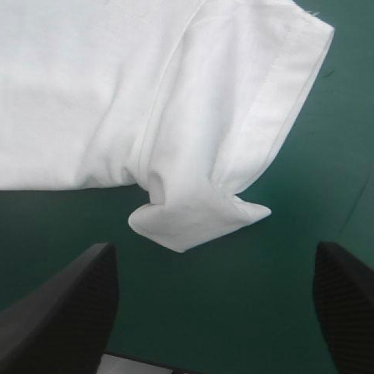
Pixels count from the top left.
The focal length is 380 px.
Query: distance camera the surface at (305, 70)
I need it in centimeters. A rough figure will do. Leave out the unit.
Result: 23
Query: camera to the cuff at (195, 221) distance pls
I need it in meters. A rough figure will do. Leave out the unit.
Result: 0.22
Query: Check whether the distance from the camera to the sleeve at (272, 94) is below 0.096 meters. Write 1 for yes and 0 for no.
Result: 0
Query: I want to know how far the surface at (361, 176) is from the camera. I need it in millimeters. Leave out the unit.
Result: 233
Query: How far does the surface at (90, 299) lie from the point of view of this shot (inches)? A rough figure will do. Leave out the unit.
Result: 4
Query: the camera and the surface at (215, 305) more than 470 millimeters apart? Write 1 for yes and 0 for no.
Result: 0
